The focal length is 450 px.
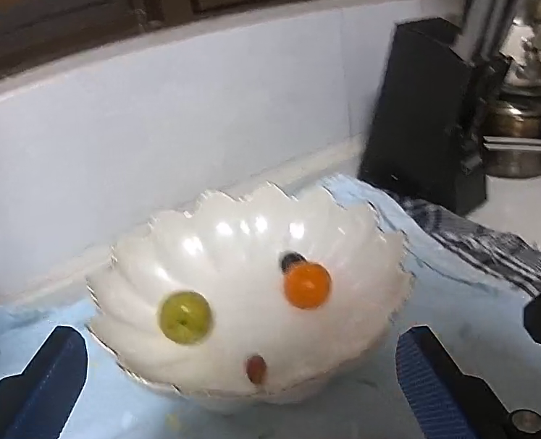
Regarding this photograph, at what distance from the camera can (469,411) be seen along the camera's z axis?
7.7 centimetres

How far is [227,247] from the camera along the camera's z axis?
19.08 inches

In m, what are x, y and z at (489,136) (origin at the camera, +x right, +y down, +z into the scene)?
(0.301, -0.111, 0.548)

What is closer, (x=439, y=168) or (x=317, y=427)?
(x=317, y=427)

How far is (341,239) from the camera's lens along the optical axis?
0.45 meters

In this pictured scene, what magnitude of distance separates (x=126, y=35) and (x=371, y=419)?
0.47 m

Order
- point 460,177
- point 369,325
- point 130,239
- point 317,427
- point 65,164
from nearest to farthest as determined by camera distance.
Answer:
point 317,427
point 369,325
point 65,164
point 130,239
point 460,177

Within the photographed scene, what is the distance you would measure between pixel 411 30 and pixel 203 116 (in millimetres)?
252

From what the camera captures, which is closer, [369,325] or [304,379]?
[304,379]

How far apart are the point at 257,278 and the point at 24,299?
25.1cm

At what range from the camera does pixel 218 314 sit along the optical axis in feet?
1.38

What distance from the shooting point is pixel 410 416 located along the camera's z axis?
0.30m

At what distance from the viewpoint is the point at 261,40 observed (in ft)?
1.58

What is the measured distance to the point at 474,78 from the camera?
406mm

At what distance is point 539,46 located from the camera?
464 mm

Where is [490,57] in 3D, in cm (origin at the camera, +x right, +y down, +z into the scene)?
(23.7, -17.0, 41.1)

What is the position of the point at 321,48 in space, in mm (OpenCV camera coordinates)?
(68, -218, 537)

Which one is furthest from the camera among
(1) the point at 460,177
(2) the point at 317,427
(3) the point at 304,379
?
(1) the point at 460,177

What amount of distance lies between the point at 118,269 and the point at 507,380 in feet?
1.20

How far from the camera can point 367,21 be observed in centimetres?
56.4

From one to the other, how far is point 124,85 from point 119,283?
0.20m

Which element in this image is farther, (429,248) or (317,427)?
(429,248)

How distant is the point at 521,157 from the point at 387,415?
439mm
